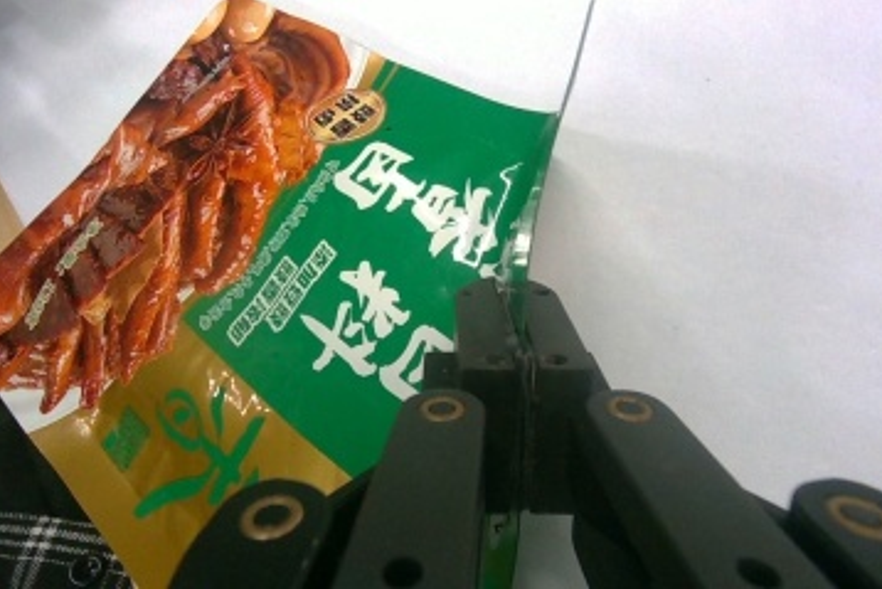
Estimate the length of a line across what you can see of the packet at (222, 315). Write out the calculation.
Actual size: about 16.2 cm
Edges: (69, 487), (435, 78)
Apparent size = sqrt((435 - 69)^2 + (487 - 78)^2) = 549 px
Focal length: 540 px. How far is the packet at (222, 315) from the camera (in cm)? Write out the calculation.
Distance from the camera = focal length * actual size / apparent size = 540 * 16.2 / 549 = 15.9 cm
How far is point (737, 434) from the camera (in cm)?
11.6
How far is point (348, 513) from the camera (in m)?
0.061
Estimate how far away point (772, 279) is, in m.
0.125
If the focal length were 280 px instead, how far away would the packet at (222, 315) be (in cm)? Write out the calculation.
Distance from the camera = focal length * actual size / apparent size = 280 * 16.2 / 549 = 8.3 cm
